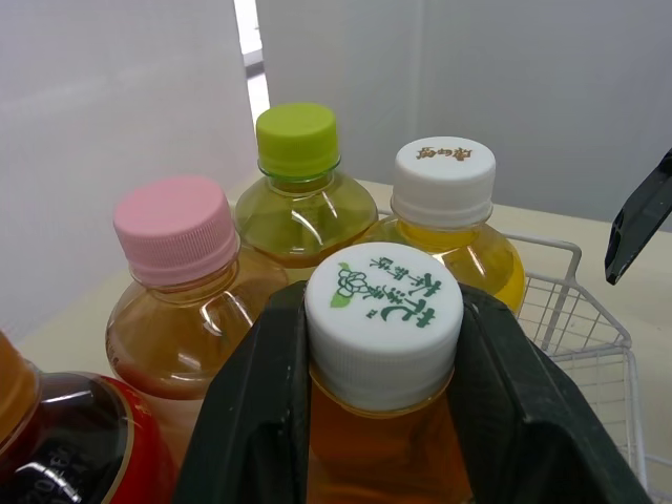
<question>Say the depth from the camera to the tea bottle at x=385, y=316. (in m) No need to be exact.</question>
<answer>0.08 m</answer>
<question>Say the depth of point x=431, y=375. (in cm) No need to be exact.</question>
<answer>8 cm</answer>
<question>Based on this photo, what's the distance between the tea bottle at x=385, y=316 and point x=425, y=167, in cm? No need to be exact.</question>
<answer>5 cm</answer>
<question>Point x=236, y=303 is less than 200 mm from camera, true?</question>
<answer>yep</answer>
